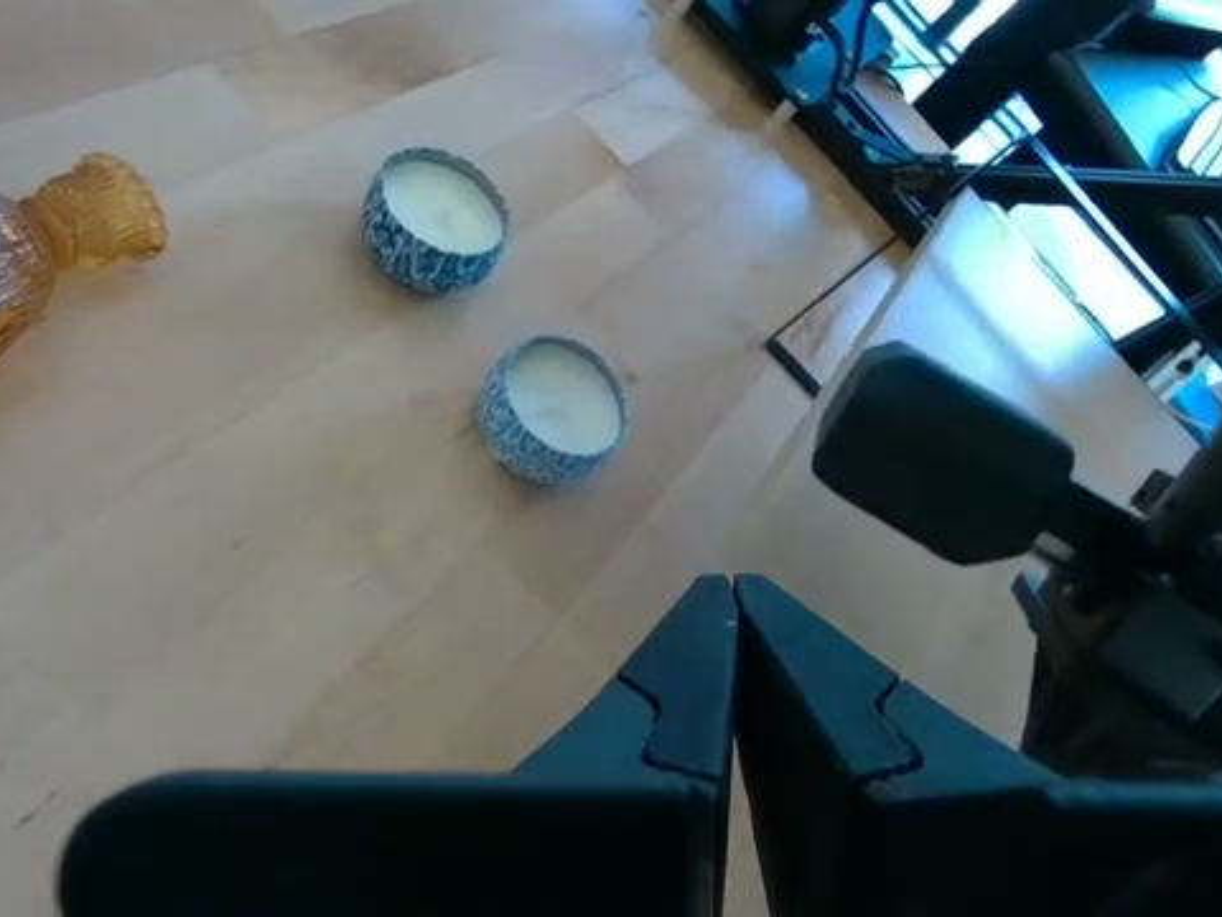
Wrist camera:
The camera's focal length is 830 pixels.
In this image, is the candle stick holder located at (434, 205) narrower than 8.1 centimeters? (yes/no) yes
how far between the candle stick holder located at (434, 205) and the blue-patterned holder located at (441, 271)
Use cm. about 3.3 centimeters
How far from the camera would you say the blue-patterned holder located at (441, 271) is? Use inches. about 13.9 inches
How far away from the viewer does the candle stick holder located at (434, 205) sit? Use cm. about 36.1 centimeters
